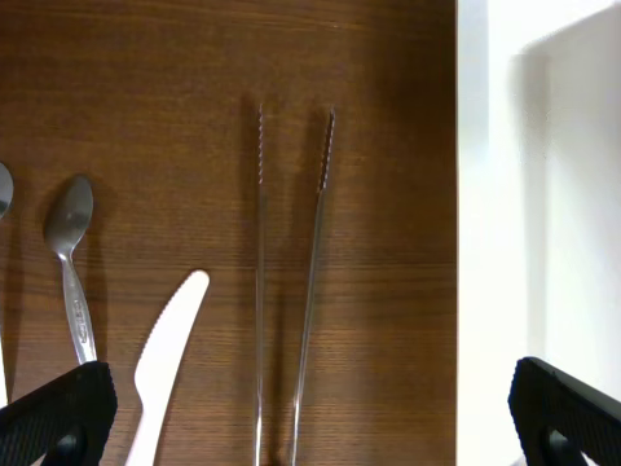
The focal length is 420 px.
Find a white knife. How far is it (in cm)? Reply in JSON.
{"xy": [157, 368], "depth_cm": 23.7}
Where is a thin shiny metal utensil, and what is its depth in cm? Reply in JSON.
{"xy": [330, 130], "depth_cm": 24.9}
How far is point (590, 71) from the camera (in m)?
0.228
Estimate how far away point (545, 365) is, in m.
0.086
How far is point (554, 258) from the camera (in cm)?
25.2
